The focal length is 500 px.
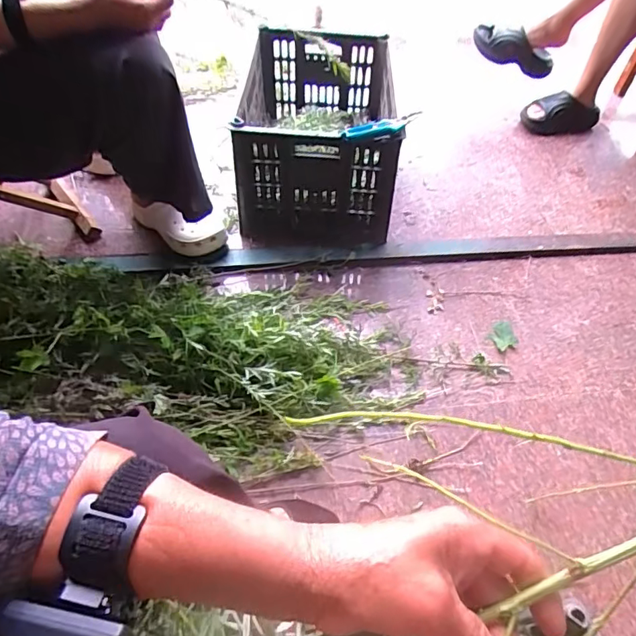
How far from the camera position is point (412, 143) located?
1213 millimetres

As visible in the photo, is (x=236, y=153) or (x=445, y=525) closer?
(x=445, y=525)

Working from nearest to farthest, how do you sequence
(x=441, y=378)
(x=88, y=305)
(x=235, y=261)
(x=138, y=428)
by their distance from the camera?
(x=138, y=428) → (x=88, y=305) → (x=441, y=378) → (x=235, y=261)

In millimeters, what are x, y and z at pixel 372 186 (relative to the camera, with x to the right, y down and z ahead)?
(108, -260, 973)

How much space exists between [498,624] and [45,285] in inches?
35.63

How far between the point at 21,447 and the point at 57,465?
0.072ft

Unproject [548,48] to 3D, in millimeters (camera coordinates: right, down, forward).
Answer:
(626, -731, 1309)

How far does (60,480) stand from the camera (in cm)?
27.5

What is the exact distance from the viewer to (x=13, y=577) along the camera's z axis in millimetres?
269

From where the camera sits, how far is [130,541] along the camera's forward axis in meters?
0.26

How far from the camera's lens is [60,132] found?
0.74 meters

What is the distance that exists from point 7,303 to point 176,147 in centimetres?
39.7

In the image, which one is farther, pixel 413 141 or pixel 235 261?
pixel 413 141

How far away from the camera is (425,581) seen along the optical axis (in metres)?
0.24

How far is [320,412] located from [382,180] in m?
0.46

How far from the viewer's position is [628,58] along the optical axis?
54.89 inches

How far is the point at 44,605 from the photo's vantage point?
0.865 feet

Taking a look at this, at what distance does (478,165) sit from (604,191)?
330mm

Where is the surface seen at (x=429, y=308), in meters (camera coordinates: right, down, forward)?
(0.231, -0.021, 1.026)

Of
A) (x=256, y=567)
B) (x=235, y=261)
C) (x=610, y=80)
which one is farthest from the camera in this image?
(x=610, y=80)

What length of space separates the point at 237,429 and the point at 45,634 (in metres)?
0.59

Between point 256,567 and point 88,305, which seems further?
point 88,305

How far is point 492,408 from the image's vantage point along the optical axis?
0.90 metres
